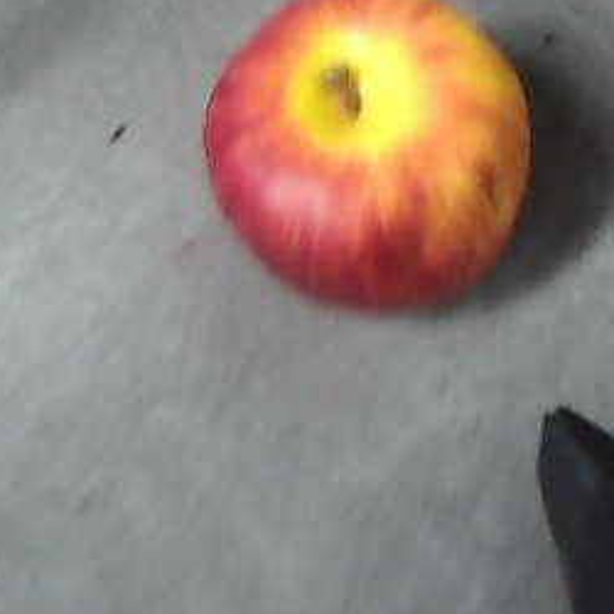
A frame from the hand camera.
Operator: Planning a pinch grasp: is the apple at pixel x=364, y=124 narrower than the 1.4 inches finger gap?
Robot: no
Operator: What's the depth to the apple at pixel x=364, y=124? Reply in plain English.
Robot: The camera is separated from the apple at pixel x=364, y=124 by 9.1 inches.
